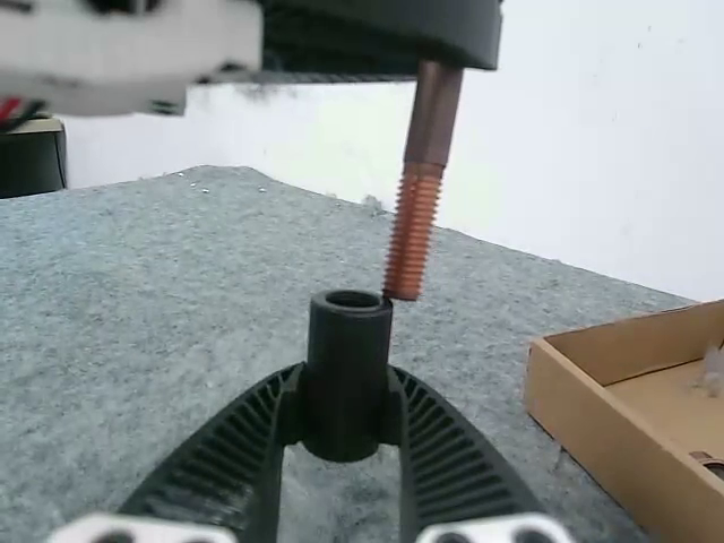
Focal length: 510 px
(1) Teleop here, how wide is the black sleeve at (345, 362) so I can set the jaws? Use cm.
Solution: 1.9
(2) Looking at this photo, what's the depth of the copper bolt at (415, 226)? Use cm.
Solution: 11.1
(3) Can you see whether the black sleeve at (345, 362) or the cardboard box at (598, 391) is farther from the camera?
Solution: cardboard box
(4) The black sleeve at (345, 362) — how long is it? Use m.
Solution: 0.039
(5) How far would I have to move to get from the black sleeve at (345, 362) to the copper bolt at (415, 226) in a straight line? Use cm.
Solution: 3.3
